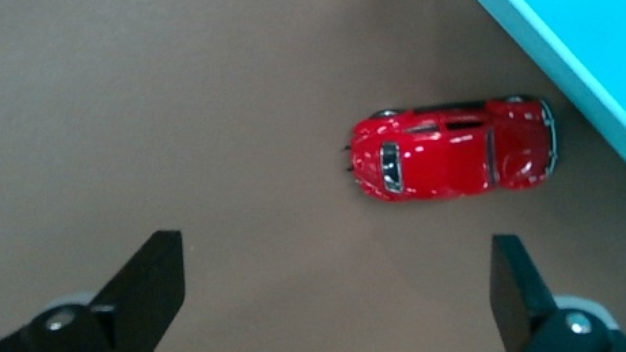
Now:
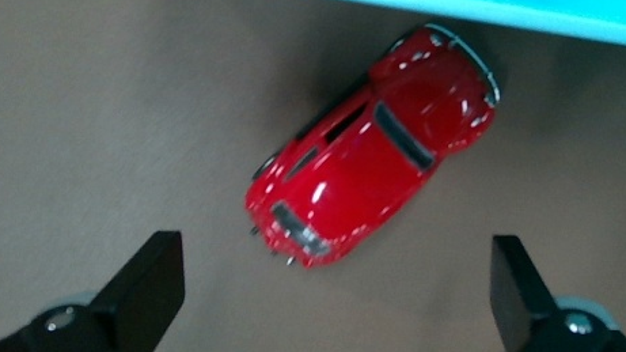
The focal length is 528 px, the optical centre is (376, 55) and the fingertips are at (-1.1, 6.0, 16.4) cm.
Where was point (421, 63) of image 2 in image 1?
[523, 121]
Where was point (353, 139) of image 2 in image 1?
[463, 136]
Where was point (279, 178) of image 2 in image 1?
[396, 127]
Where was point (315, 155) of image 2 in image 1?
[435, 130]
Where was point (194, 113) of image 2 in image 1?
[368, 49]
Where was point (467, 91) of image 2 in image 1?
[539, 157]
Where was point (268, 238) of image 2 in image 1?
[361, 158]
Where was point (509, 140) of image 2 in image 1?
[534, 204]
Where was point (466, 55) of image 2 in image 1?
[550, 135]
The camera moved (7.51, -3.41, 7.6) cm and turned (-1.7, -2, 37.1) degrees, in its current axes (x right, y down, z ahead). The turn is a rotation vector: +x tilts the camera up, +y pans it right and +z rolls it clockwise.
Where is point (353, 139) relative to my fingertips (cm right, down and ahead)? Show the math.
In image 1: (463, 136)
Lens distortion: small
Corrected for the turn = (463, 136) rotated by (1.7, 2, -37.1) degrees = (507, 47)
Disparity in x = 507 - 353 = 154 px
Pixels from centre = 507 - 376 = 131 px
Depth = (focal length × move right - pixels from centre × move ahead) / disparity = (528 × 7.51 - 131 × 7.6) / 154 = (3965.28 - 995.6) / 154 = 2969.68 / 154 = 19.3 cm
Right of the camera = (x - centre x) × depth / focal length = (353 - 376) × 19.3 / 528 = -0.8 cm
Down from the camera = (y - centre y) × depth / focal length = (139 - 55) × 19.3 / 528 = 3.1 cm
Offset = (right, down, depth) - fingertips = (-0.8, 3.1, 19.3) - (-1.1, 6.0, 16.4) = (0.3, -2.9, 2.9) cm
If I closed now, would that point be between the fingertips? no
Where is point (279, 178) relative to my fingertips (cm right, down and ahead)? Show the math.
In image 1: (396, 127)
Lens distortion: small
Corrected for the turn = (396, 127) rotated by (1.7, 2, -37.1) degrees = (448, 80)
Disparity in x = 448 - 279 = 169 px
Pixels from centre = 448 - 376 = 72 px
Depth = (focal length × move right - pixels from centre × move ahead) / disparity = (528 × 7.51 - 72 × 7.6) / 169 = (3965.28 - 547.2) / 169 = 3418.08 / 169 = 20.2 cm
Right of the camera = (x - centre x) × depth / focal length = (279 - 376) × 20.2 / 528 = -3.7 cm
Down from the camera = (y - centre y) × depth / focal length = (178 - 55) × 20.2 / 528 = 4.7 cm
Offset = (right, down, depth) - fingertips = (-3.7, 4.7, 20.2) - (-1.1, 6.0, 16.4) = (-2.6, -1.3, 3.8) cm
If I closed now, would that point be between the fingertips? no
